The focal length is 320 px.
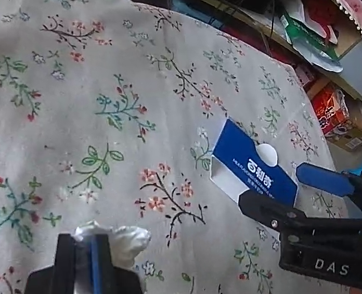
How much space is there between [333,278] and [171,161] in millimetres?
136

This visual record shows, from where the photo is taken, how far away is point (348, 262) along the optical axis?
15.6 cm

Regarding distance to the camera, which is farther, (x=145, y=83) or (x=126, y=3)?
(x=126, y=3)

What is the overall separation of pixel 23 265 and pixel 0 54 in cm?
13.9

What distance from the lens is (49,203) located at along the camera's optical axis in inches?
6.33

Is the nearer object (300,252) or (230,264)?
(300,252)

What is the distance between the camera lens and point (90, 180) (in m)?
0.183

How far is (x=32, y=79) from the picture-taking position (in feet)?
0.622

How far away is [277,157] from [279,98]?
9.6cm

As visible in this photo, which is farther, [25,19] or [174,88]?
[174,88]

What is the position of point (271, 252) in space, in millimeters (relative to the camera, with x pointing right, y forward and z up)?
(78, 246, -82)

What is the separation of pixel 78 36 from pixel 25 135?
109 mm

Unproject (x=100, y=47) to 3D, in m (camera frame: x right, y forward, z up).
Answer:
(-0.062, 0.245, 0.081)

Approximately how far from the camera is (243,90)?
1.100ft

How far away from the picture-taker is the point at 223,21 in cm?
87.2

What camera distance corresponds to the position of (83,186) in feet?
0.587

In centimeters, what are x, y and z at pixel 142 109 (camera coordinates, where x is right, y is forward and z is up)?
(-2.8, 23.7, 2.8)

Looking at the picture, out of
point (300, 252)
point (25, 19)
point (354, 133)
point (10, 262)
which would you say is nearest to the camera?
point (10, 262)

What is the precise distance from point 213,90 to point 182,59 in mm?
41

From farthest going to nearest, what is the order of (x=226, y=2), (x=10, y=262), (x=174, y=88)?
1. (x=226, y=2)
2. (x=174, y=88)
3. (x=10, y=262)

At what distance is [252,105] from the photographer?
331 mm

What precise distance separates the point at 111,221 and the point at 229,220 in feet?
0.313

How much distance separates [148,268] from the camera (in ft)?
0.587
